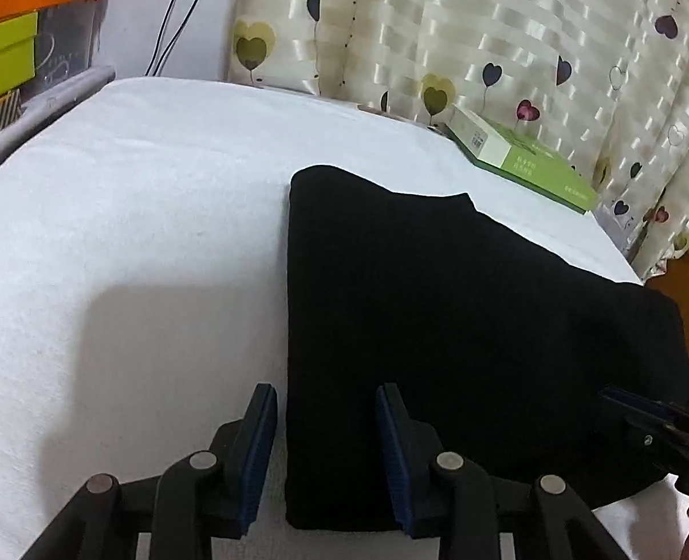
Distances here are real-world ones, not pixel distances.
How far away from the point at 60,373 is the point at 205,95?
0.337 metres

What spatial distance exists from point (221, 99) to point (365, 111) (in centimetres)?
19.9

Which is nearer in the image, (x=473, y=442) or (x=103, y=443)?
(x=103, y=443)

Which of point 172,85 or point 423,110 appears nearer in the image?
point 172,85

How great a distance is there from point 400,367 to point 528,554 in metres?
0.095

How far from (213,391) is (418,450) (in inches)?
3.08

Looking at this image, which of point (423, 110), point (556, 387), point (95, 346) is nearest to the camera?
point (95, 346)

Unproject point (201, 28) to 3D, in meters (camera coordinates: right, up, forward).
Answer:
(-0.221, 0.413, 0.431)

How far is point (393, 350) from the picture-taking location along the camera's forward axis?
146 millimetres

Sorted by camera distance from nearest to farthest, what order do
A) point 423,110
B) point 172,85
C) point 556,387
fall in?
point 556,387 < point 172,85 < point 423,110

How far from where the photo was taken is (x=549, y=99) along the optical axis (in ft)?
1.689

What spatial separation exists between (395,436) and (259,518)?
2.12 inches

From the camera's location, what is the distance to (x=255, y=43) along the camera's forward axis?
0.380 m

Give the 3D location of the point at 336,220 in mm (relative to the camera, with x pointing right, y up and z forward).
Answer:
(-4, 34, 199)

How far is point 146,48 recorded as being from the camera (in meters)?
0.431

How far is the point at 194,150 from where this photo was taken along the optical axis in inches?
9.36

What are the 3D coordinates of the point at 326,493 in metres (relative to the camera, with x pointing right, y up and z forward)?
(-0.005, -0.069, 0.098)

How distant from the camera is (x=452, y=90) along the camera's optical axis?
0.512m

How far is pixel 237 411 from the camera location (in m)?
0.118

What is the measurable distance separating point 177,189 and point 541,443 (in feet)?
0.807

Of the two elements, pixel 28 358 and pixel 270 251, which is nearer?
pixel 28 358

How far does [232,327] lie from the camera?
0.470 feet

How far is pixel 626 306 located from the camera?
25.0 centimetres
